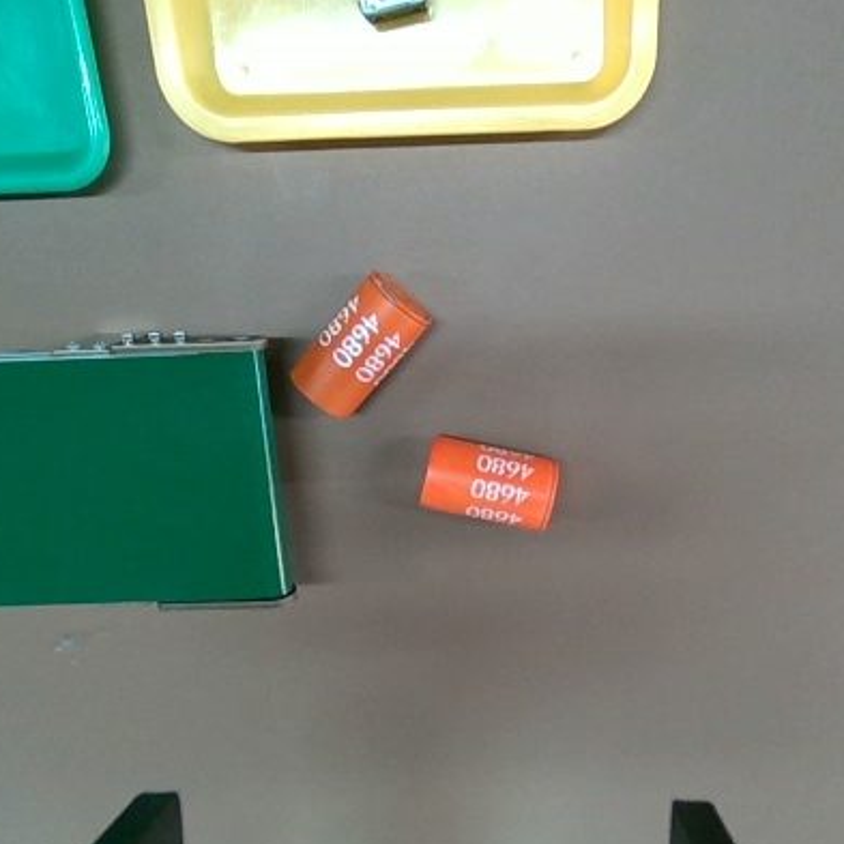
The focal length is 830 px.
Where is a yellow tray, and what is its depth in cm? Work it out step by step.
Location: (252, 67)
Edges: (157, 69), (651, 69)
Span in pixels = 651 - 157 = 494 px
True span ≈ 26.3 cm
Depth = focal length × true span / span in pixels = 830 × 26.3 / 494 = 44.2 cm
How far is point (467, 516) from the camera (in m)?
0.525
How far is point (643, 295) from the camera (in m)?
0.507
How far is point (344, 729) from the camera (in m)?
0.621
